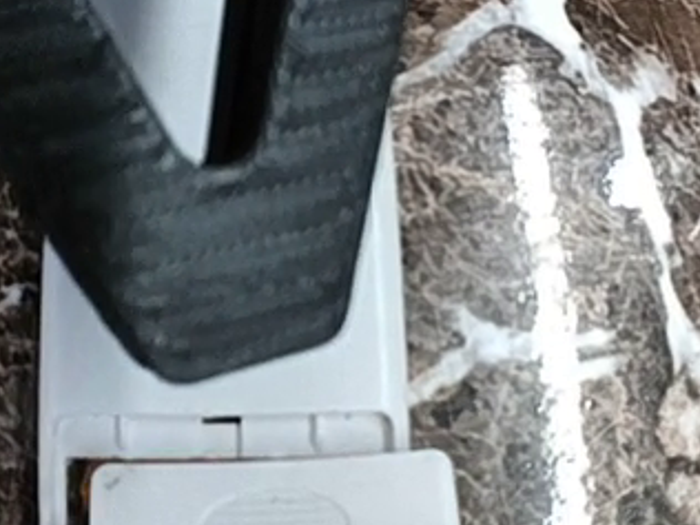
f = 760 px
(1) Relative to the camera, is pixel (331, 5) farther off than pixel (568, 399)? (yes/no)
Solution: No.
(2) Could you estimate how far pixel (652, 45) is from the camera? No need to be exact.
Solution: 0.14 m.
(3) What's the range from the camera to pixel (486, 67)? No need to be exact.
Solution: 0.14 m.
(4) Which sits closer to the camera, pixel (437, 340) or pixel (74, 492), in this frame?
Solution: Pixel (74, 492).
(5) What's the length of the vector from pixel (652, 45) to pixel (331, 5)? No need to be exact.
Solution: 0.12 m.
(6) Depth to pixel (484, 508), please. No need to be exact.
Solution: 0.12 m.
